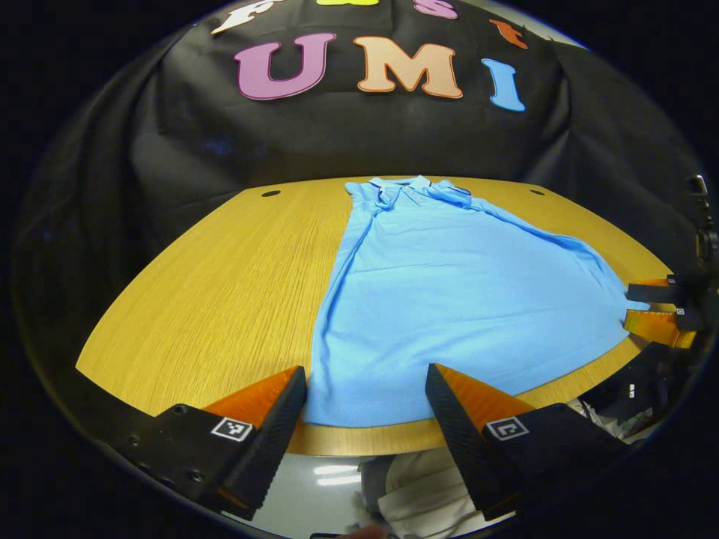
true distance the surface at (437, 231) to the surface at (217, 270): 31.4 cm
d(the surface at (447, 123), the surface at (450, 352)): 78.0 cm
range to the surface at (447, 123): 59.9 cm
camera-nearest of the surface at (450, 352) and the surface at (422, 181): the surface at (450, 352)
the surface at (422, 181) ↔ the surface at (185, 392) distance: 67.0 cm
